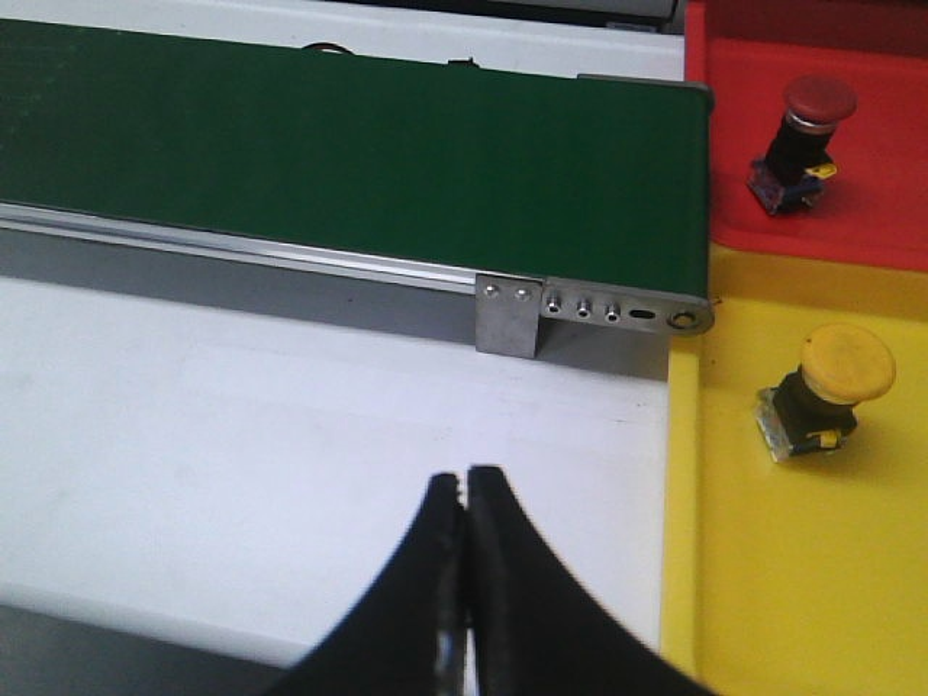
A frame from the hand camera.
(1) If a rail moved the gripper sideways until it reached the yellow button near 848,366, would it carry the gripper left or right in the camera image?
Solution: right
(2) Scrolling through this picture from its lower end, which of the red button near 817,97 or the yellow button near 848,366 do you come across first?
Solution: the yellow button
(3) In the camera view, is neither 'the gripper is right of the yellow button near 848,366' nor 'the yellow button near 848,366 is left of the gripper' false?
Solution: no
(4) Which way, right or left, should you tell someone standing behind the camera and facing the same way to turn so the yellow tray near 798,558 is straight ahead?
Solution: right
